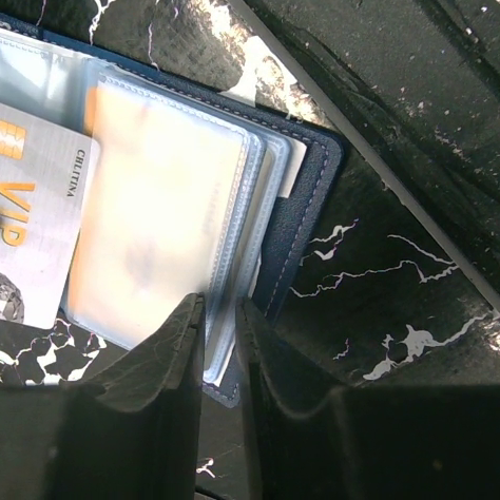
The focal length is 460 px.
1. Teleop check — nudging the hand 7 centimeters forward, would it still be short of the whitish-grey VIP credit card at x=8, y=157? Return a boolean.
false
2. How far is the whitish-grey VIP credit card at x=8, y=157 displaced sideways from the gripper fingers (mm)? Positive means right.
-67
